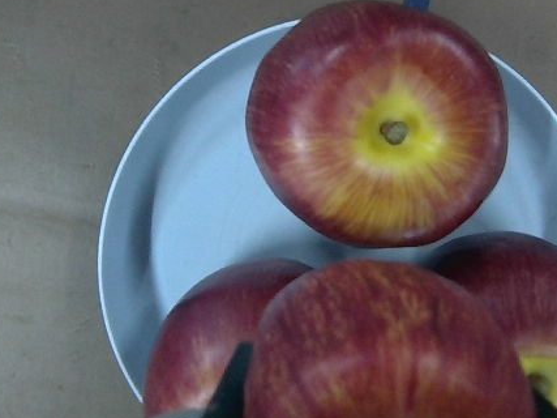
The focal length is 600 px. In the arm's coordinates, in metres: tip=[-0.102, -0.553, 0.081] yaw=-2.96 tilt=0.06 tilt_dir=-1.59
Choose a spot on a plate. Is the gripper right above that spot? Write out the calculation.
Plate: at (192, 208)
Spot straight below the gripper: (347, 293)
Error right in the picture ≈ -0.060 m
Error up in the picture ≈ 0.035 m
Picture right, in the arm's axes = (cos(yaw), sin(yaw)) = (cos(-2.96), sin(-2.96)) = (-0.984, -0.181)
Picture up, in the arm's axes = (-sin(yaw), cos(yaw)) = (0.181, -0.984)
Move = error right · picture right + error up · picture up = -0.060 · (-0.984, -0.181) + 0.035 · (0.181, -0.984) = (0.065, -0.024) m
Goal = tip + move = (-0.102, -0.553) + (0.065, -0.024) = (-0.037, -0.577) m
Distance to move = √(0.065² + (-0.024)²) = 0.069 m
Lined up (within 0.02 m)? 0.069 ≥ 0.02, so no
